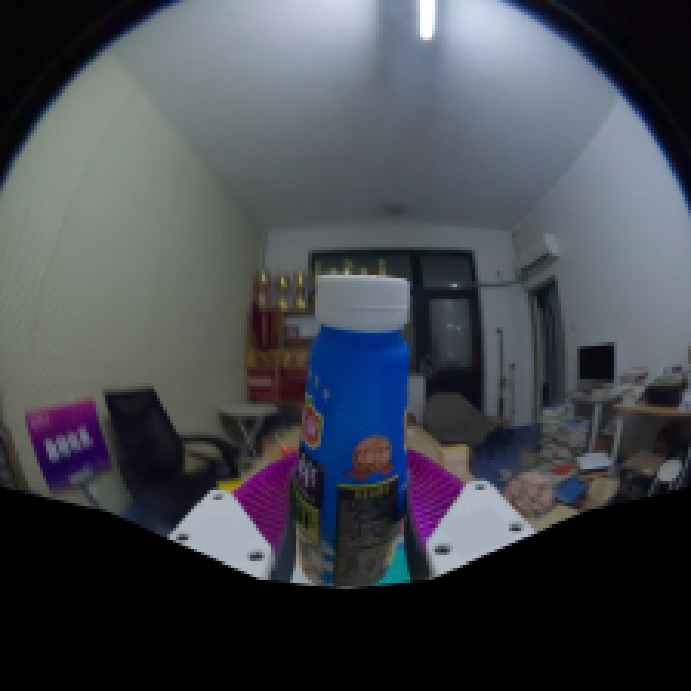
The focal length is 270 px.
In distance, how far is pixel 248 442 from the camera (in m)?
2.42

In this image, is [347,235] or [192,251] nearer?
[192,251]

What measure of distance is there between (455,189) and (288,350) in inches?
108.23

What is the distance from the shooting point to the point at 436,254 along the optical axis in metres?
3.51

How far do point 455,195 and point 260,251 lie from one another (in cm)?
262.6

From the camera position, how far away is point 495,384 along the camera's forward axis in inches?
130.95

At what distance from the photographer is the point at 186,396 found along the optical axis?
6.358 ft

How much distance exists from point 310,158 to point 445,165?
4.425 ft

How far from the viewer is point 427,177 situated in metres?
2.38

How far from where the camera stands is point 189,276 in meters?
1.96

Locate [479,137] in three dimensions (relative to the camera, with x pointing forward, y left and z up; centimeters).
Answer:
(161.3, -118.4, 184.7)

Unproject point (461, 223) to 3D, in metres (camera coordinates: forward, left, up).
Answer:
(3.353, -1.638, 1.731)

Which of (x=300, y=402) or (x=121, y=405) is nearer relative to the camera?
(x=121, y=405)

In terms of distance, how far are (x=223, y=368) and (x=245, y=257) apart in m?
1.35

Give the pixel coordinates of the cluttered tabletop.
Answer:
(603, 470)

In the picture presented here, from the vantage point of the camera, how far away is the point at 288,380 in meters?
3.05

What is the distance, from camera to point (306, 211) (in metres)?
3.05

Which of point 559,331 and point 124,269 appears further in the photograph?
point 559,331
